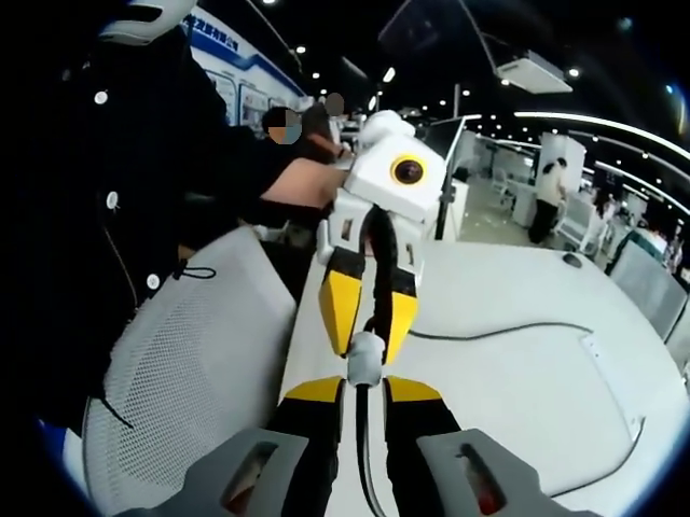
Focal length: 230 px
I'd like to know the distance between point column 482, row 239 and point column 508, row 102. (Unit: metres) Approximately 3.56 m
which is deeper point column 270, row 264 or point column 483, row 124 Point column 483, row 124
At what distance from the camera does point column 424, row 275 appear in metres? Approximately 0.50 m
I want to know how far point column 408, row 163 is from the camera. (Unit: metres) Approximately 0.16 m
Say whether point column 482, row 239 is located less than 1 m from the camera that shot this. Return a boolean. False
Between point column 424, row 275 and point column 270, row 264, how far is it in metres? Approximately 0.33 m
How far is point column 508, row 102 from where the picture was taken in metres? Approximately 3.02 m
